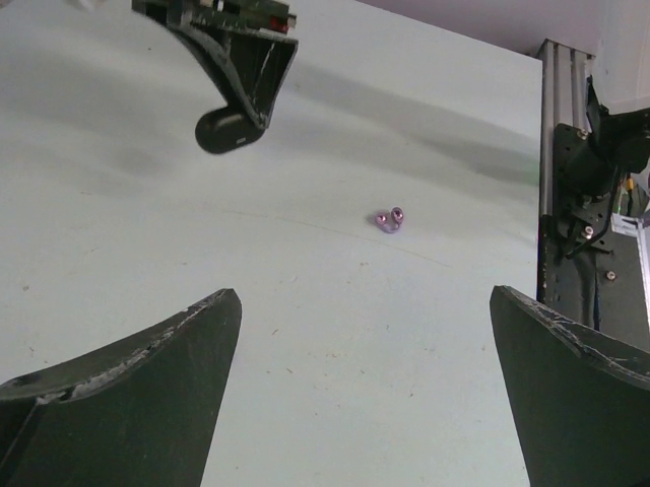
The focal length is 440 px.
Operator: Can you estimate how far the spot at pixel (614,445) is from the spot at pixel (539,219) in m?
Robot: around 0.475 m
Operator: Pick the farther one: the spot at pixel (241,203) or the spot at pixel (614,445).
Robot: the spot at pixel (241,203)
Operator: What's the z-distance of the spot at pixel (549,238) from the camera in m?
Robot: around 0.477 m
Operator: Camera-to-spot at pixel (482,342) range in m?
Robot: around 0.405 m
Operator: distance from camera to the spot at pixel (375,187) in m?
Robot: around 0.492 m
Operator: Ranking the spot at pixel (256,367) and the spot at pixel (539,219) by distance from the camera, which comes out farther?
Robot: the spot at pixel (539,219)
